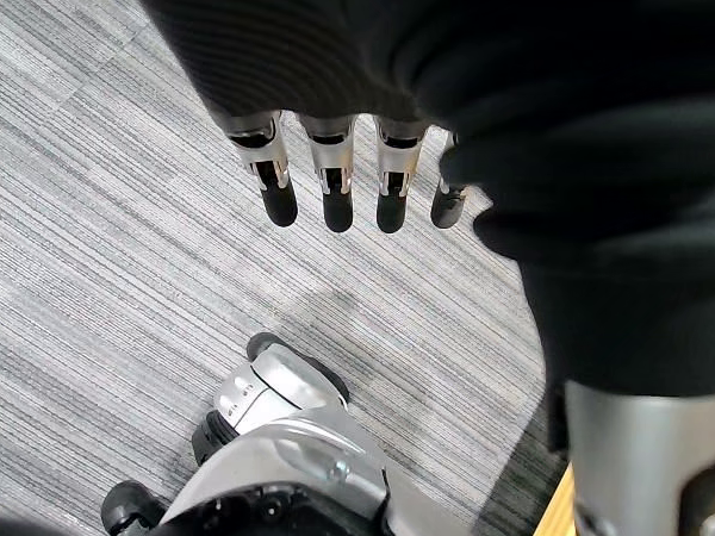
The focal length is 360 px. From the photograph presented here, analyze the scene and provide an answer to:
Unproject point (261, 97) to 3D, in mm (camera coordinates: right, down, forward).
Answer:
(-23, -41, 90)

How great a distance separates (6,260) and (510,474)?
841 millimetres

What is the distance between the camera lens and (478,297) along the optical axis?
640mm

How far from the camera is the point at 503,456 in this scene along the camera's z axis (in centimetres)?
61.3

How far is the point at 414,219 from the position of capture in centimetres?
63.4

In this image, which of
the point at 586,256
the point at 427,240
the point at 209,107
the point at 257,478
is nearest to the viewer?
the point at 586,256

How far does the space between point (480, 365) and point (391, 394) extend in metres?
0.17

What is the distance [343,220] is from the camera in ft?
0.69

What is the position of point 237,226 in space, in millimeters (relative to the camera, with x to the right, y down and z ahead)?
(-186, -63, 578)

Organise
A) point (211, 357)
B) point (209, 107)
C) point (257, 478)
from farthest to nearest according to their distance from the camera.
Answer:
point (211, 357) > point (257, 478) > point (209, 107)

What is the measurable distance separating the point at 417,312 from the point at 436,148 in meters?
0.30

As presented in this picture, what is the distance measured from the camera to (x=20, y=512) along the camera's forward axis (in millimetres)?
479

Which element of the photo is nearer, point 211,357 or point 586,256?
point 586,256

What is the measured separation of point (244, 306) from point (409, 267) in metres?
0.28

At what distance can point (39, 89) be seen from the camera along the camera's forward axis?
551 mm

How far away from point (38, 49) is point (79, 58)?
0.182ft

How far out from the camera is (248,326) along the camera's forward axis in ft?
1.85

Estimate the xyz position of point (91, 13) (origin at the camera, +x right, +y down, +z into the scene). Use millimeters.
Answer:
(-403, -386, 579)

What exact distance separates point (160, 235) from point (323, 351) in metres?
0.30

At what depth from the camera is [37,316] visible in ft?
1.69

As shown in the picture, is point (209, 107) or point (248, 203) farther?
point (248, 203)

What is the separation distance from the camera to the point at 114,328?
531 mm
